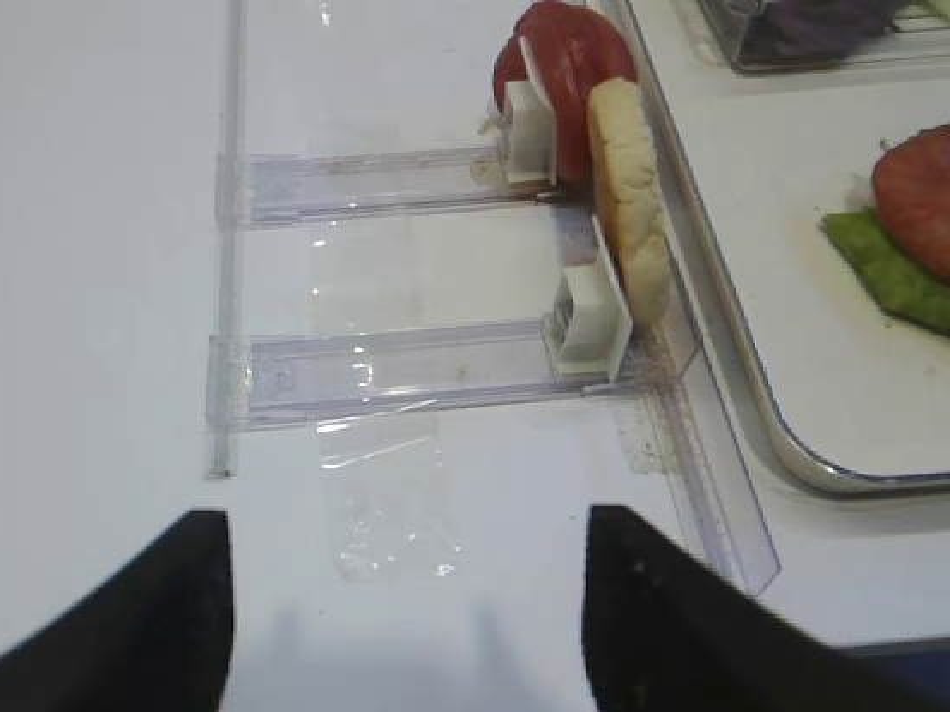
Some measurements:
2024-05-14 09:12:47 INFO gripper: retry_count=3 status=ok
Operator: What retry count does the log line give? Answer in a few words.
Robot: 3 retries
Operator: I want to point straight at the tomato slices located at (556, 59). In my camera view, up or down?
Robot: Looks like up.
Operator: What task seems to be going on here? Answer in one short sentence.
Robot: The gripper seems to be putting together a sandwich or burger from food pieces.
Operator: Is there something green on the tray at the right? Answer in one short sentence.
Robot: Yes, there is a green leafy-looking piece on the tray.
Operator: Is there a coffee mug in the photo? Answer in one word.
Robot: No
